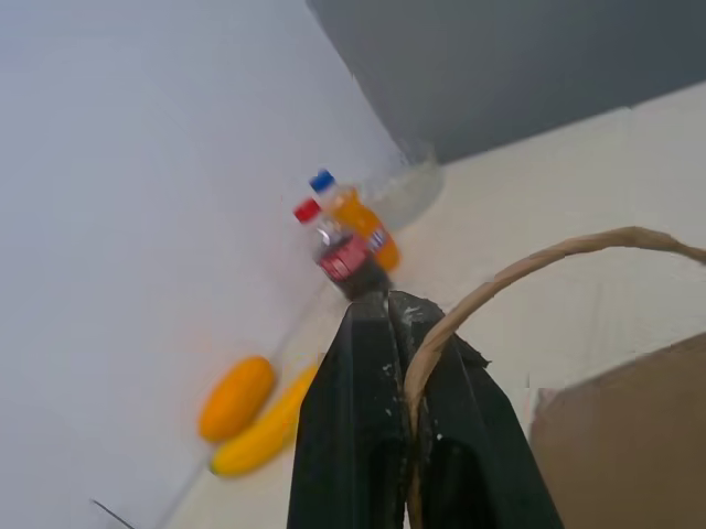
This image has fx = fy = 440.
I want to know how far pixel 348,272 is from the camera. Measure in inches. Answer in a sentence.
In camera coordinates, pixel 348,272 has a depth of 19.6 in.
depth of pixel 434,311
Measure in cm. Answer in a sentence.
The estimated depth of pixel 434,311 from the camera is 7.7 cm.
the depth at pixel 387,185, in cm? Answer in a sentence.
Pixel 387,185 is at a depth of 74.6 cm.
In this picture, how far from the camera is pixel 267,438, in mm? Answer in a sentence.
Looking through the camera, pixel 267,438 is about 440 mm away.
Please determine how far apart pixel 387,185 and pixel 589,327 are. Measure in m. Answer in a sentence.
The actual distance between pixel 387,185 and pixel 589,327 is close to 0.468 m.
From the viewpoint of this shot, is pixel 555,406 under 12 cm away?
No.
